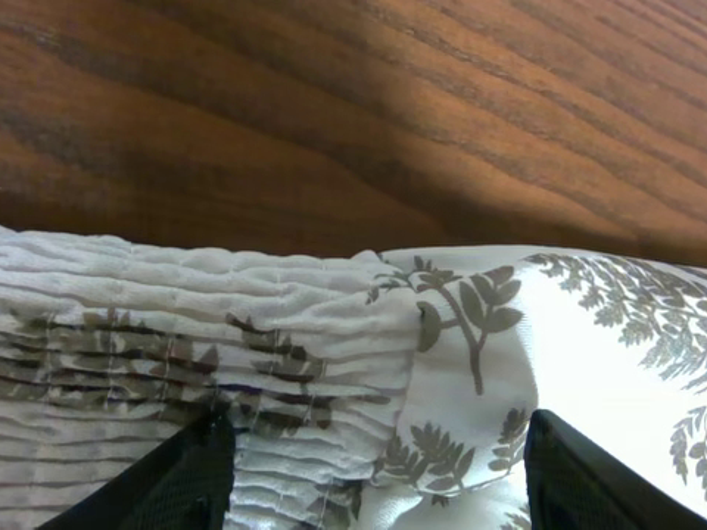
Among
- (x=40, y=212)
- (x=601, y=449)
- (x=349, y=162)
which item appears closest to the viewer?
(x=601, y=449)

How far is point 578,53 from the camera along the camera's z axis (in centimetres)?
14.6

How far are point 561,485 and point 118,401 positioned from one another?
78mm

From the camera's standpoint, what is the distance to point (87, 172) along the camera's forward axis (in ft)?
0.317

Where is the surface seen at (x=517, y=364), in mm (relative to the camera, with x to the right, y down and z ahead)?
(35, 21, 101)

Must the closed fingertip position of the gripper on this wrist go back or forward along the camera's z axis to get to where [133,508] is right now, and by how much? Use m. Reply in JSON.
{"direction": "back", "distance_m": 0.035}

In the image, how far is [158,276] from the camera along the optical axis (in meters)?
0.090

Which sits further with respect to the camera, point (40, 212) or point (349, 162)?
point (349, 162)

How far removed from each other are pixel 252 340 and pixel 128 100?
5.5 centimetres

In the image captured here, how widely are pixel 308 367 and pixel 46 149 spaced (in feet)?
0.216

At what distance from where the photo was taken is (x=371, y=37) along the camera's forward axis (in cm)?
11.9

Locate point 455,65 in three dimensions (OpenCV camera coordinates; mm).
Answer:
(28, -54, 129)

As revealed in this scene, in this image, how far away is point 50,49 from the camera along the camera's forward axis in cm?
9.4

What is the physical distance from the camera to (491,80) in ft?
0.437

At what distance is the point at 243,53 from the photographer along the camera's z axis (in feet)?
0.352

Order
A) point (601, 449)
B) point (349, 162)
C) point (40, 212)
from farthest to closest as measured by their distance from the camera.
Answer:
1. point (349, 162)
2. point (40, 212)
3. point (601, 449)

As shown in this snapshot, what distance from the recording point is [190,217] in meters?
0.104

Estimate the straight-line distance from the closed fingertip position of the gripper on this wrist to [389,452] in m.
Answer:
0.008

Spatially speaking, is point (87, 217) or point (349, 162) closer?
point (87, 217)

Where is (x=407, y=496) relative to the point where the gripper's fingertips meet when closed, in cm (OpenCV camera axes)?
(0.9, 1.6, 0.8)

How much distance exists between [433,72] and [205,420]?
0.100 metres

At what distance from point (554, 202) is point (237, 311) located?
102 millimetres

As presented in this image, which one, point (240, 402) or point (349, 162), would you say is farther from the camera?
point (349, 162)

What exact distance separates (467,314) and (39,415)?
3.22 inches

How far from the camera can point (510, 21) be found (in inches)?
5.33

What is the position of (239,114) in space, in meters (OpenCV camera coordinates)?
(-0.025, -0.034, 0.107)

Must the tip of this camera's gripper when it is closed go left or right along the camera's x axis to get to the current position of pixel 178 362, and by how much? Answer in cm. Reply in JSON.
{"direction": "left", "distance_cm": 3.5}
